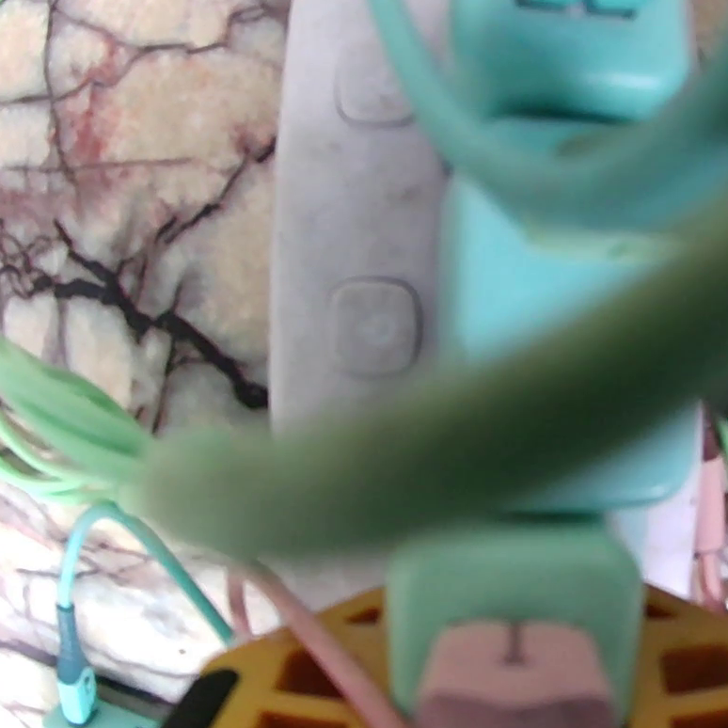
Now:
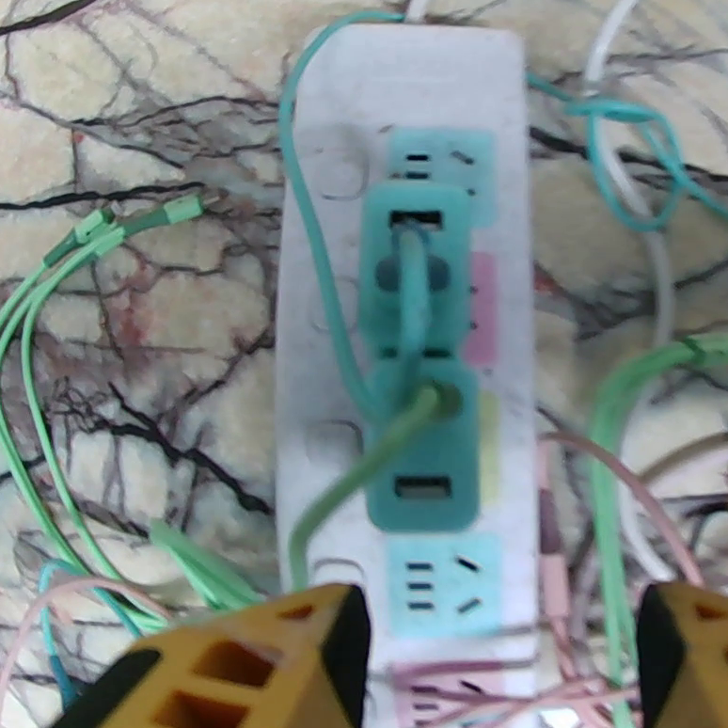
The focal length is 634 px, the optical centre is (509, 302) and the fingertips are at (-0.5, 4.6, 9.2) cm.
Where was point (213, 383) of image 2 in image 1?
[203, 209]
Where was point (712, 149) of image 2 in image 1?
out of view
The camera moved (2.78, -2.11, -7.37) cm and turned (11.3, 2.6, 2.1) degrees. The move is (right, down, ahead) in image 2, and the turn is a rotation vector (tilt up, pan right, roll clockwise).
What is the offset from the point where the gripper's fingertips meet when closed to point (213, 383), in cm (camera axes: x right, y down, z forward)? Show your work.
Match in image 1: (203, 209)
Lens distortion: too large to triangulate
Depth by eye ≈ 19.9 cm
Right of the camera ≈ -10.2 cm
Down from the camera ≈ 2.8 cm
From the fingertips = (right, down, depth) − fingertips = (-10.2, 2.8, 19.9) − (-0.5, 4.6, 9.2) = (-9.7, -1.8, 10.7) cm
Between the fingers? no
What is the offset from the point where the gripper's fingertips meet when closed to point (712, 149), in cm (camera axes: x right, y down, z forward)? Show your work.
Match in image 1: out of view, so can't triangulate
Depth by eye ≈ 25.0 cm
Right of the camera ≈ 8.6 cm
Down from the camera ≈ -6.5 cm
From the fingertips = (right, down, depth) − fingertips = (8.6, -6.5, 25.0) − (-0.5, 4.6, 9.2) = (9.1, -11.1, 15.8) cm
Between the fingers? no
